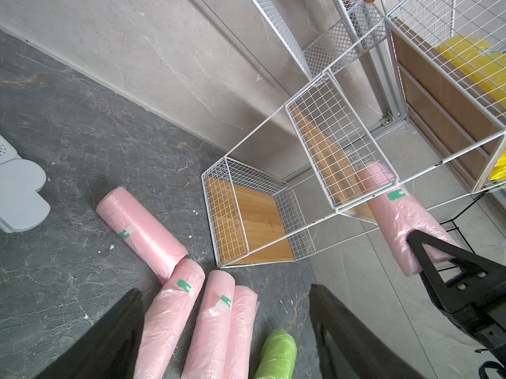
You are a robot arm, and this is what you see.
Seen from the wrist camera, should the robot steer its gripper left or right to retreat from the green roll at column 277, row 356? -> Left
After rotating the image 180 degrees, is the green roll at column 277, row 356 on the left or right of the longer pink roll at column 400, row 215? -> Right
